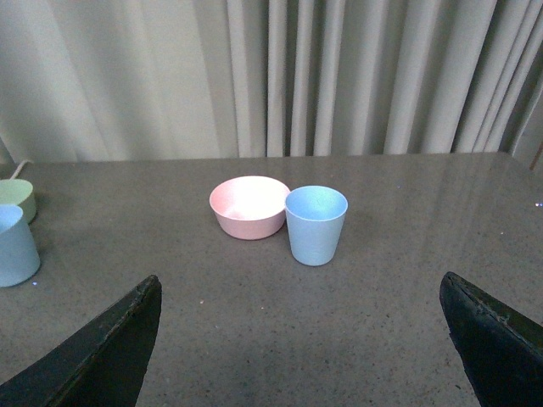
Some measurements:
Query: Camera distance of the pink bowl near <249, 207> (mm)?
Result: 547
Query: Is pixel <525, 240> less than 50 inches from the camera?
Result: Yes
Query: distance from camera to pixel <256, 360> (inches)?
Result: 13
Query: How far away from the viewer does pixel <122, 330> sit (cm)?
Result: 8
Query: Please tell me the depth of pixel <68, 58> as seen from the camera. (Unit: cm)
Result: 60
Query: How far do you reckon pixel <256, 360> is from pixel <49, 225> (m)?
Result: 0.40
